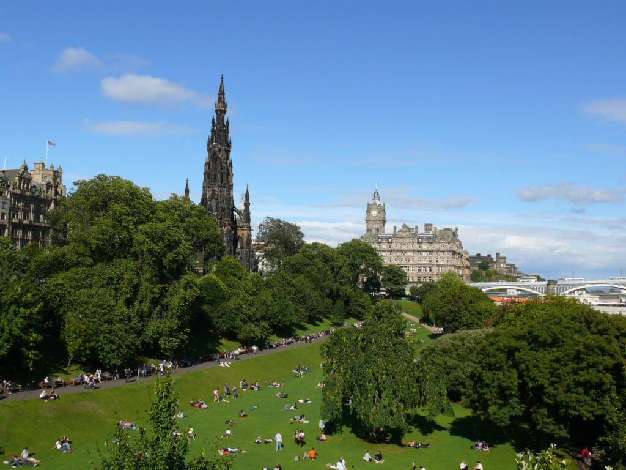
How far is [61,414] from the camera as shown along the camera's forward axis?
3928 centimetres

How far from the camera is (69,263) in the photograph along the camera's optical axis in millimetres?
57250

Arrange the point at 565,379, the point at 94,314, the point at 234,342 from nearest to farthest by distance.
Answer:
the point at 565,379
the point at 94,314
the point at 234,342

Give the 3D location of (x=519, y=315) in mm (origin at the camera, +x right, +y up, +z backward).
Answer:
(21273, -8289, -58969)

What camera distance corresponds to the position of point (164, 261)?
193ft

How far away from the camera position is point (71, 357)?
48.5 m

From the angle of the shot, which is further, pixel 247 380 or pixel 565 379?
pixel 247 380

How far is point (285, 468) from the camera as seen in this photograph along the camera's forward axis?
3331 centimetres

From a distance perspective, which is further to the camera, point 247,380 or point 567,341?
point 247,380

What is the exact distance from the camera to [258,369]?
202 ft

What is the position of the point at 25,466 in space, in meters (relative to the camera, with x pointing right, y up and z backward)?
(-15.82, -12.75, -31.52)

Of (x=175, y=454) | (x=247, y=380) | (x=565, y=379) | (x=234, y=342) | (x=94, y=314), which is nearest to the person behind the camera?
(x=175, y=454)

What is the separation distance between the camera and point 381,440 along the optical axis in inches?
1554

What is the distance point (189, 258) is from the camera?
64.7 meters

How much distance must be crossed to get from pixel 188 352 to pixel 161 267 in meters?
9.92

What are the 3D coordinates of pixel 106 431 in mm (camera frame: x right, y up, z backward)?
(-14314, -13553, -39562)

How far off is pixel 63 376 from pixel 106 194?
2043 cm

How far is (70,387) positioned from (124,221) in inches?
747

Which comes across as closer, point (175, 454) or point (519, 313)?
point (175, 454)

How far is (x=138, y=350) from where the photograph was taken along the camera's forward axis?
56812mm

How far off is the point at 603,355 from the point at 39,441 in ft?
115

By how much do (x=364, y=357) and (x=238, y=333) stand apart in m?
33.2

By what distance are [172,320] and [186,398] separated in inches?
384
